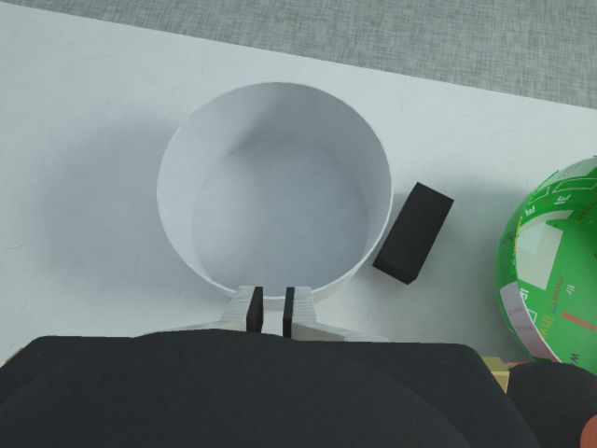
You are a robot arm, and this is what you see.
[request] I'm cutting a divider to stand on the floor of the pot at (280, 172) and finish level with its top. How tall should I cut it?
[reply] about 8 cm
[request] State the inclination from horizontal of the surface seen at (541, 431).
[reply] about 56 degrees
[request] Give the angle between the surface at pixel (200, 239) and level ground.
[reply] about 0 degrees
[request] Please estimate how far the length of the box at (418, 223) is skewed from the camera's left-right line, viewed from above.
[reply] about 60 degrees
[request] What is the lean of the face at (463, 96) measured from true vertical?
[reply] about 90 degrees
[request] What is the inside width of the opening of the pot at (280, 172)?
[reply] about 14 cm
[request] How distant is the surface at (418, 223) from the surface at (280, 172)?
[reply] about 12 cm
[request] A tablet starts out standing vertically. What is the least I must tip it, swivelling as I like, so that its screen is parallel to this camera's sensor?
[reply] about 72 degrees
